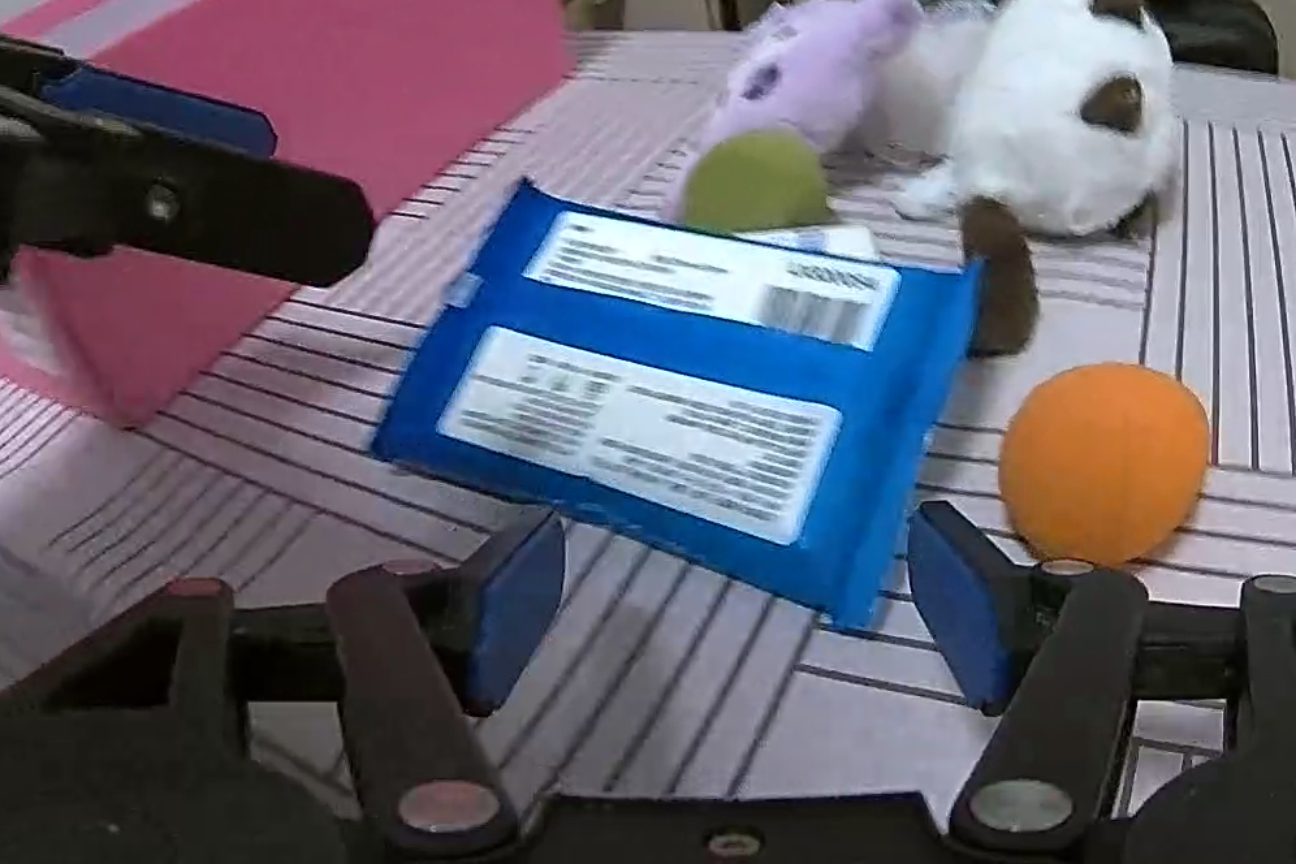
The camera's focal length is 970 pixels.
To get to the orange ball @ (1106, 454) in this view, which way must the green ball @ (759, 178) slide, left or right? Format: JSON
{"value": "right"}
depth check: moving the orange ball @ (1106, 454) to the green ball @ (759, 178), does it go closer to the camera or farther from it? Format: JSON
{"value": "farther"}
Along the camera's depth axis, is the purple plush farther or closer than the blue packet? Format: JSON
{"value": "farther"}
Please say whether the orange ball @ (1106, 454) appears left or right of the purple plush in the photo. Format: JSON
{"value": "right"}
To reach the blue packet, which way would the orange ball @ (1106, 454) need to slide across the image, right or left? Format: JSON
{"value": "left"}
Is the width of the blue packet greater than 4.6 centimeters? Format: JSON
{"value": true}
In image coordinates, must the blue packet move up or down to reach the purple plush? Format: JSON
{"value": "up"}
